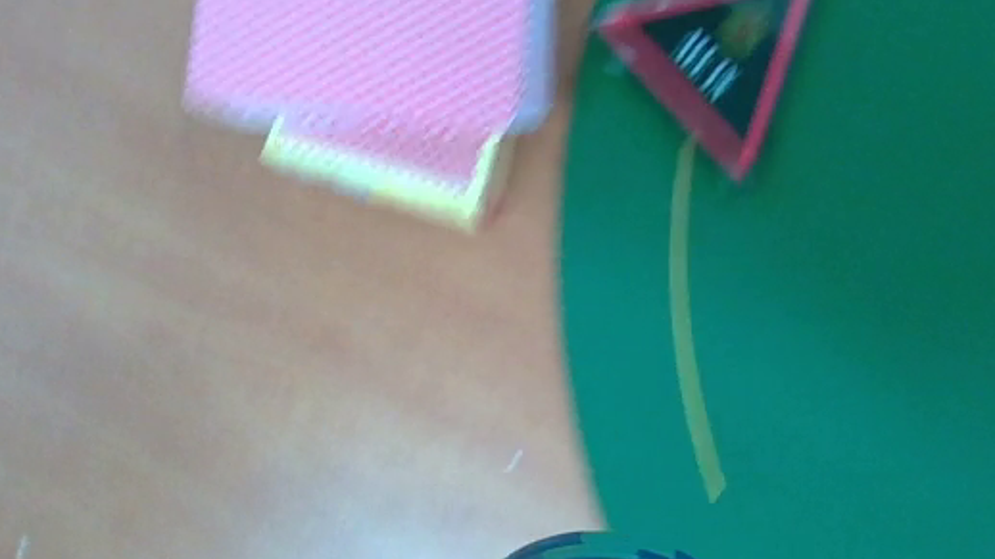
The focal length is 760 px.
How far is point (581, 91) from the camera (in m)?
0.222
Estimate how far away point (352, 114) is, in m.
0.195
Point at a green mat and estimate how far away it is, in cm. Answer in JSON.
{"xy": [946, 402], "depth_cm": 21.8}
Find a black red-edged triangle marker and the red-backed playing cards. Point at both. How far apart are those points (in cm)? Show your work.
Black red-edged triangle marker: pixel (725, 54), depth ~ 20.9 cm
Red-backed playing cards: pixel (371, 35), depth ~ 19.4 cm
Gap across the image ~ 9.4 cm
Depth gap = 20.9 - 19.4 = 1.5 cm
Distance = sqrt(gap across the image**2 + depth gap**2) = sqrt(9.4**2 + 1.5**2) = 9.5 cm
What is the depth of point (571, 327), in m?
0.225
